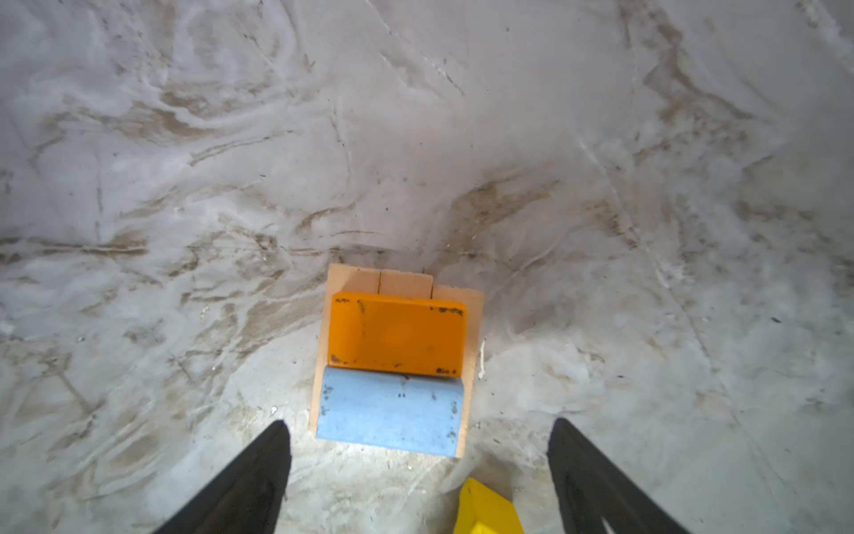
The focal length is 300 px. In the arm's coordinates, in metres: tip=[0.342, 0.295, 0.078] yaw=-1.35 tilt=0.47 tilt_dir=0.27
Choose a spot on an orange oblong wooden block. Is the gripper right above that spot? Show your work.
Orange oblong wooden block: pixel (398, 334)
Spot straight below the gripper: (418, 394)
Gap right in the picture: about -0.009 m
Gap up in the picture: about 0.024 m
Picture right, in the arm's axes = (cos(yaw), sin(yaw)) = (cos(-1.35), sin(-1.35)) = (0.219, -0.976)
Picture up, in the arm's axes = (-sin(yaw), cos(yaw)) = (0.976, 0.219)
Move = gap right * picture right + gap up * picture up = -0.009 * (0.219, -0.976) + 0.024 * (0.976, 0.219) = (0.021, 0.014) m
New position = tip + move = (0.342, 0.295) + (0.021, 0.014) = (0.363, 0.309) m
Distance to move = sqrt(0.021^2 + 0.014^2) = 0.025 m
Lined up (within 0.02 m)? 0.025 >= 0.02, so no
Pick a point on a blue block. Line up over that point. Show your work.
Blue block: pixel (389, 410)
Spot straight below the gripper: (418, 394)
Gap right in the picture: about -0.013 m
Gap up in the picture: about -0.006 m
Picture right, in the arm's axes = (cos(yaw), sin(yaw)) = (cos(-1.35), sin(-1.35)) = (0.219, -0.976)
Picture up, in the arm's axes = (-sin(yaw), cos(yaw)) = (0.976, 0.219)
Move = gap right * picture right + gap up * picture up = -0.013 * (0.219, -0.976) + (-0.006) * (0.976, 0.219) = (-0.009, 0.011) m
New position = tip + move = (0.342, 0.295) + (-0.009, 0.011) = (0.333, 0.306) m
Distance to move = sqrt((-0.009)^2 + 0.011^2) = 0.014 m
Lined up already (within 0.02 m)? 0.014 < 0.02, so yes
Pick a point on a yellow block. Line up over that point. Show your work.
Yellow block: pixel (487, 512)
Spot straight below the gripper: (418, 394)
Gap right in the picture: about 0.031 m
Gap up in the picture: about -0.056 m
Picture right, in the arm's axes = (cos(yaw), sin(yaw)) = (cos(-1.35), sin(-1.35)) = (0.219, -0.976)
Picture up, in the arm's axes = (-sin(yaw), cos(yaw)) = (0.976, 0.219)
Move = gap right * picture right + gap up * picture up = 0.031 * (0.219, -0.976) + (-0.056) * (0.976, 0.219) = (-0.048, -0.043) m
New position = tip + move = (0.342, 0.295) + (-0.048, -0.043) = (0.294, 0.252) m
Distance to move = sqrt((-0.048)^2 + (-0.043)^2) = 0.064 m
Lined up already (within 0.02 m)? 0.064 >= 0.02, so no
